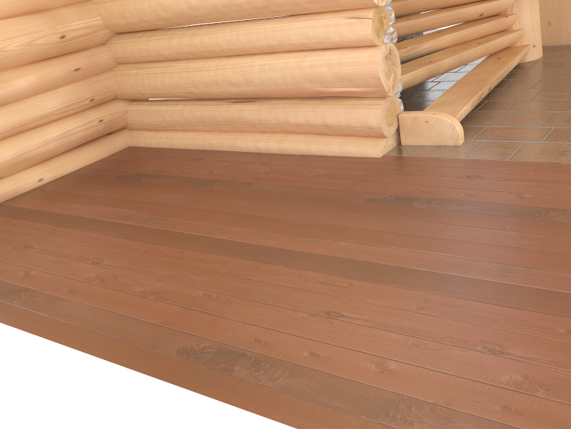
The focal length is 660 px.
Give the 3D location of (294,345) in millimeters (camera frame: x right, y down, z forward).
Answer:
(43, 614, 3085)

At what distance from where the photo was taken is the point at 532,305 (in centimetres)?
309

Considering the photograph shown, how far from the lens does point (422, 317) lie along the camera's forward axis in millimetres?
3139

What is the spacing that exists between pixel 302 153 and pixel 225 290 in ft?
7.80

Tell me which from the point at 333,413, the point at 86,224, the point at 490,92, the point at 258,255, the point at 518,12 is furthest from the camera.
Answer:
the point at 518,12

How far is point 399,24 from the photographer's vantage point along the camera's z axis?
7018 mm

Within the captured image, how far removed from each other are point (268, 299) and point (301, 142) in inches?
100

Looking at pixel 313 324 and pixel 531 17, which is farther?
pixel 531 17

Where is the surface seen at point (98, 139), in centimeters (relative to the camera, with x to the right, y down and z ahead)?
(-200, -80, 693)

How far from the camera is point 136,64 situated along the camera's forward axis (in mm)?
6750

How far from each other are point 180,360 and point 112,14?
445 cm

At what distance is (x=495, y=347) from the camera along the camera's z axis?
284 cm

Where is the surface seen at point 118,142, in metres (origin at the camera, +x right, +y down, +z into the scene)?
(-1.81, -0.78, 7.04)

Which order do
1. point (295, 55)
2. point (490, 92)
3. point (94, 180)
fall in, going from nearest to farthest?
1. point (295, 55)
2. point (94, 180)
3. point (490, 92)

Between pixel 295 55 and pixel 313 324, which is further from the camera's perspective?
pixel 295 55

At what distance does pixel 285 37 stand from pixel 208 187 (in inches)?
55.6

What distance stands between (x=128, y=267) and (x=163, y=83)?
9.38ft

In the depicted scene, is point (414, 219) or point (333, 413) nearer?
point (333, 413)

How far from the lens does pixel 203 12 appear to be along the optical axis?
229 inches

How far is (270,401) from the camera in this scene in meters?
2.74

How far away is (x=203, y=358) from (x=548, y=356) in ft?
4.96

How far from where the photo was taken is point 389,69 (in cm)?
523

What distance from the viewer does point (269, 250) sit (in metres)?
4.10
